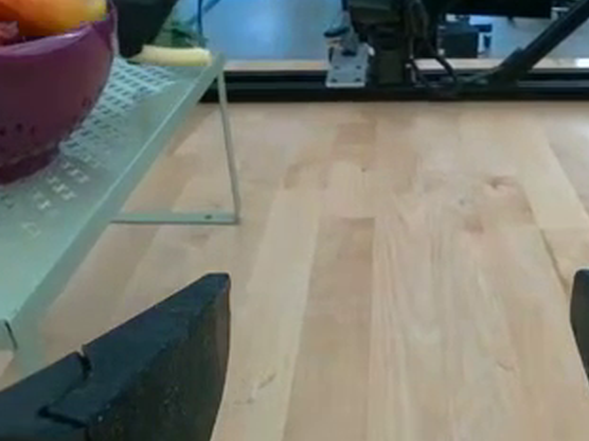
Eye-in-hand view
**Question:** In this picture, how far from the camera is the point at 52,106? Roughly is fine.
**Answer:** 26 centimetres.

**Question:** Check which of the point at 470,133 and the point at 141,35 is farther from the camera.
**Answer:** The point at 470,133.

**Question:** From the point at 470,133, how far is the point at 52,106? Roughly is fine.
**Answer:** 51 centimetres.

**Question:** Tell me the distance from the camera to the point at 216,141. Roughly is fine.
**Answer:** 70 centimetres.

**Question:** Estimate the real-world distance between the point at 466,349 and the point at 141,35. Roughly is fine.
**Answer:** 30 centimetres.

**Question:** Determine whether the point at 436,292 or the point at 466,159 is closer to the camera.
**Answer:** The point at 436,292.

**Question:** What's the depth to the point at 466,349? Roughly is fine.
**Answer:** 39 centimetres.

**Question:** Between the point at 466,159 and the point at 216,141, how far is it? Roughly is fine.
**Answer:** 28 centimetres.

